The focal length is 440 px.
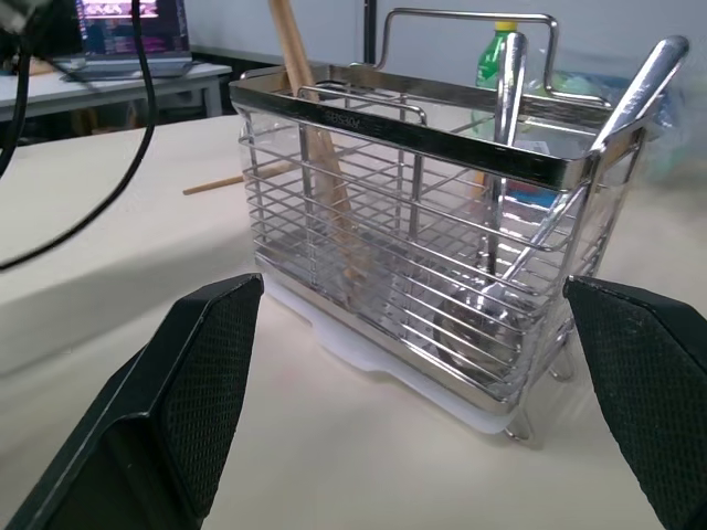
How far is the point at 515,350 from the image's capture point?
0.196m

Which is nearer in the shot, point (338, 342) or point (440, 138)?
point (440, 138)

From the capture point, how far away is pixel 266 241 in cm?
29.7

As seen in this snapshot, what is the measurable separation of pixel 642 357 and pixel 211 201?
43.0cm

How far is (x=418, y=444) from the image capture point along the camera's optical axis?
21.2 centimetres

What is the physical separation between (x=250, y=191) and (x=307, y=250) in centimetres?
5.9

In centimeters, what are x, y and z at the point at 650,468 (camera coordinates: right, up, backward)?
(5.0, -3.4, -7.2)

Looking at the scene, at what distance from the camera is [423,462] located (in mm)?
204

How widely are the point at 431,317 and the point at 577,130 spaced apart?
11.5 centimetres

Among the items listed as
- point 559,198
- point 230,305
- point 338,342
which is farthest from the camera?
point 338,342

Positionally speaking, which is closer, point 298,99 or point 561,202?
point 561,202

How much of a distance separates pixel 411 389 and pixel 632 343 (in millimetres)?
176

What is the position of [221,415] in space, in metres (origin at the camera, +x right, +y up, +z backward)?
(-0.022, -0.026, -0.076)

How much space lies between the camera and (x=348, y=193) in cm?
22.7

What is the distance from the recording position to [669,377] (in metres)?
0.067

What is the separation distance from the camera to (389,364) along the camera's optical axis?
249 millimetres

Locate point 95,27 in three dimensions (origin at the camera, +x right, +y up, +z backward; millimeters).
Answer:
(-692, 651, -1161)

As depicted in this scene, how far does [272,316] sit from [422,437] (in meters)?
0.130

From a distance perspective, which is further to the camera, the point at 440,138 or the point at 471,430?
the point at 471,430

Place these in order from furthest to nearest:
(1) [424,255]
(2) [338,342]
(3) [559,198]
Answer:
1. (2) [338,342]
2. (1) [424,255]
3. (3) [559,198]

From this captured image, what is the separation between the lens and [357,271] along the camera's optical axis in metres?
0.244

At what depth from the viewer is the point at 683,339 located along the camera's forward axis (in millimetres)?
66

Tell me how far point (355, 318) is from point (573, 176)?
0.486 ft
